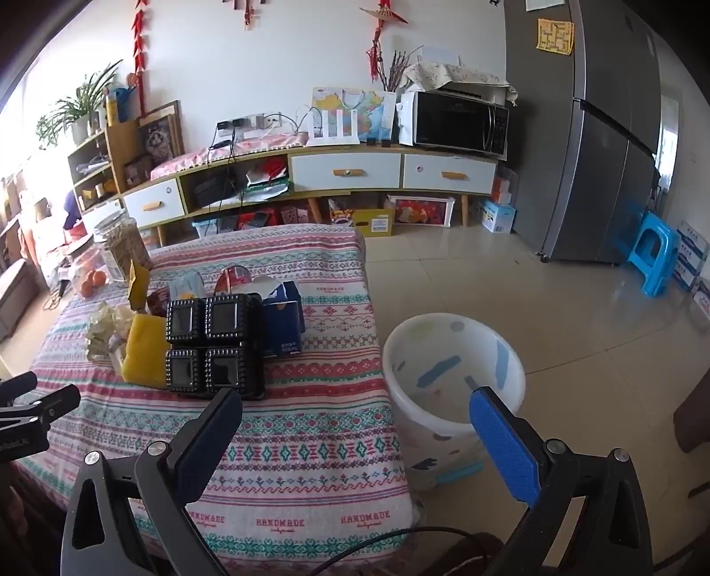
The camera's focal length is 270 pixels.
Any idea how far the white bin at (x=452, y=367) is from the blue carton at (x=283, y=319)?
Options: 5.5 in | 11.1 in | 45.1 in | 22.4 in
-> 11.1 in
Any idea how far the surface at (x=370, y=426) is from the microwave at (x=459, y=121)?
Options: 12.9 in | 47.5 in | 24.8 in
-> 47.5 in
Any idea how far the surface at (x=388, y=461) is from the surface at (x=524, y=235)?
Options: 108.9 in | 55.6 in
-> 55.6 in
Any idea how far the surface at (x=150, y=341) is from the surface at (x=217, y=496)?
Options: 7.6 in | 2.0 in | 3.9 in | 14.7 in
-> 7.6 in
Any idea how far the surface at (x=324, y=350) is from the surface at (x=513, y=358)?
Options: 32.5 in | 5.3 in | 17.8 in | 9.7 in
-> 9.7 in
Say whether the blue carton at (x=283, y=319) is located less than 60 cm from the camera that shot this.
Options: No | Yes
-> Yes
